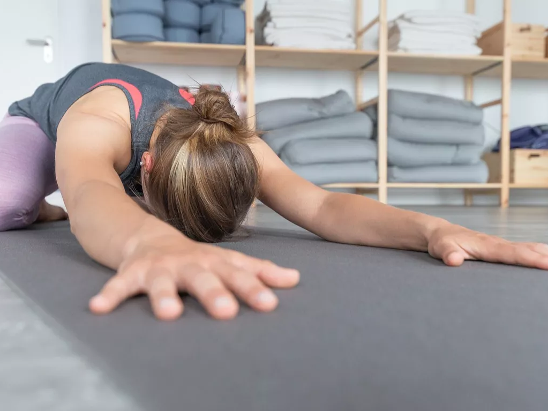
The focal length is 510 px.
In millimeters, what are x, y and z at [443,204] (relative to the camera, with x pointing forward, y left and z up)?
(3107, -1024, 3)

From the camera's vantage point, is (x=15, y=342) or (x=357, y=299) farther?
(x=357, y=299)

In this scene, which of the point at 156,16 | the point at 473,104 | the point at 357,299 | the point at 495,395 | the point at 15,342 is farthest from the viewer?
the point at 473,104

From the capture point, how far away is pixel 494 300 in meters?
0.52

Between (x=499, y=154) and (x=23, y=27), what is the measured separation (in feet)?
9.20

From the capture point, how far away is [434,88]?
3.14 metres

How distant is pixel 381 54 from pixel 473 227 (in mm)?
1455

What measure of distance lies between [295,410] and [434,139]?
2634mm

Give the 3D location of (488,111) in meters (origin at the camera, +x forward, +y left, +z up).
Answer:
(3.25, -1.35, 0.59)

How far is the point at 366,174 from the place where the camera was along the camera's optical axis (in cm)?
265

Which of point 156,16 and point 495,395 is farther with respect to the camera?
point 156,16

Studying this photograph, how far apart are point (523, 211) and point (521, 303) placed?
2089mm

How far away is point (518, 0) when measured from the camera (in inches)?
128

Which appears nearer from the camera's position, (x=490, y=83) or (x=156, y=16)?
(x=156, y=16)

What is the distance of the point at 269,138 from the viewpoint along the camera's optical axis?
260 cm

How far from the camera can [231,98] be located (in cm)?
106

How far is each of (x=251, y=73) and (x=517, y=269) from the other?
1.96 m

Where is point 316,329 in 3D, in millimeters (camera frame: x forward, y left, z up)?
(407, -34, -99)

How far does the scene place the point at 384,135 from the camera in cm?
266

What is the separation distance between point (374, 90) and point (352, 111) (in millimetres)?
405

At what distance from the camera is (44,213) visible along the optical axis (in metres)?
1.44

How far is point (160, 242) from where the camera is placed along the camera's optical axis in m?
0.50

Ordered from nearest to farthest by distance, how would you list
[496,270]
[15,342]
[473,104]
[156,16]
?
1. [15,342]
2. [496,270]
3. [156,16]
4. [473,104]
